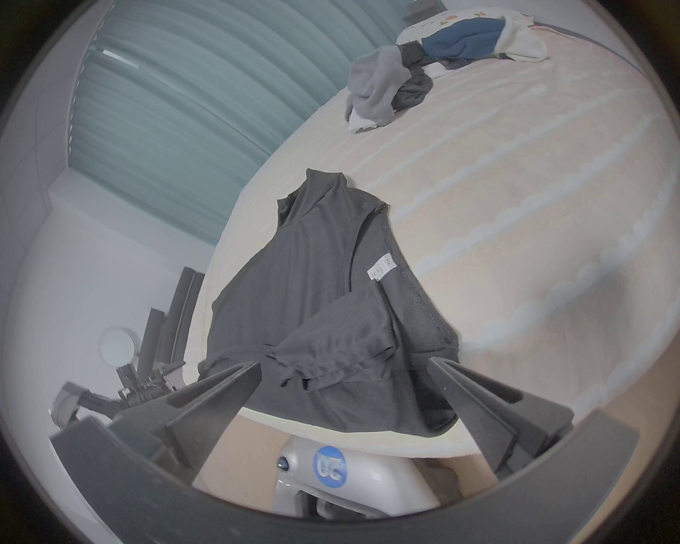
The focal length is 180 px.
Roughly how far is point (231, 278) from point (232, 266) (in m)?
0.106

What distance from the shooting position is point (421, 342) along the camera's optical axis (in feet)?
0.429

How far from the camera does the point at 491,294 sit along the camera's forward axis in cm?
11.2

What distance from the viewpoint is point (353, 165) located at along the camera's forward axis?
11.99 inches

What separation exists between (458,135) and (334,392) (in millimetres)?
337

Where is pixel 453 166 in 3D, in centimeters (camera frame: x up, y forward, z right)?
(12.2, 17.2, 13.2)

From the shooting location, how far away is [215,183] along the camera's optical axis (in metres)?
1.587

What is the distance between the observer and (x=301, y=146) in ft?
2.181

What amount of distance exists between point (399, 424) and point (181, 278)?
8.504 ft

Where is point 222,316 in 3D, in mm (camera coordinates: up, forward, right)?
(-122, 447, -326)

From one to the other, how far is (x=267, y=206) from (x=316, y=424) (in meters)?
0.591

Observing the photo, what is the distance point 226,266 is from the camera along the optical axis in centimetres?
63.7

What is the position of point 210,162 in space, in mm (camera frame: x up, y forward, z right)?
(1066, 1382, -1256)

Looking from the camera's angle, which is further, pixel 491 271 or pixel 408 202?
pixel 408 202

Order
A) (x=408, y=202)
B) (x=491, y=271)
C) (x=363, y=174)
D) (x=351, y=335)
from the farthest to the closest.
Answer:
(x=363, y=174) > (x=408, y=202) > (x=351, y=335) > (x=491, y=271)

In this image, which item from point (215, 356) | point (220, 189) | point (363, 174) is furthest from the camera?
point (220, 189)

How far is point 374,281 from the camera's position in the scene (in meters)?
0.180

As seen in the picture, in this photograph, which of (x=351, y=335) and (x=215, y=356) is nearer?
(x=351, y=335)

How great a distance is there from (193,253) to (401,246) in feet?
9.234

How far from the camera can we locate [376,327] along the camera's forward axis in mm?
153

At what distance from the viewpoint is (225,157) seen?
137.3 cm

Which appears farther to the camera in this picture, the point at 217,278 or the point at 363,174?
the point at 217,278

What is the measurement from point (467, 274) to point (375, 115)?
1.099 feet
